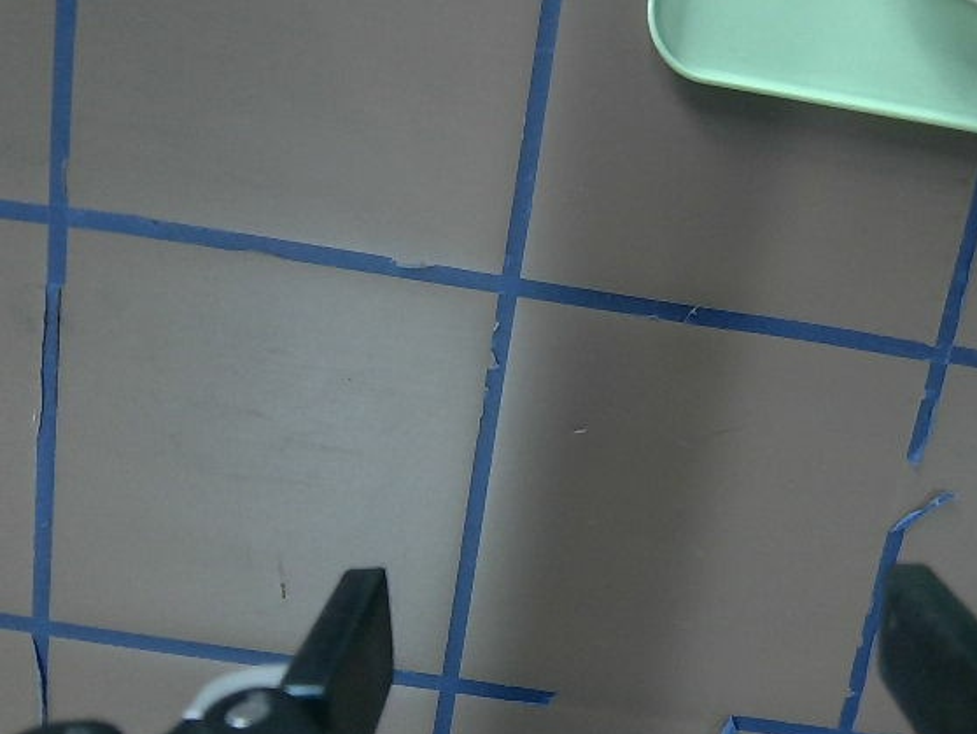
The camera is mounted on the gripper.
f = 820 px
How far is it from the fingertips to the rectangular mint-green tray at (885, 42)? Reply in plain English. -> The distance separating the rectangular mint-green tray at (885, 42) from the fingertips is 358 mm.
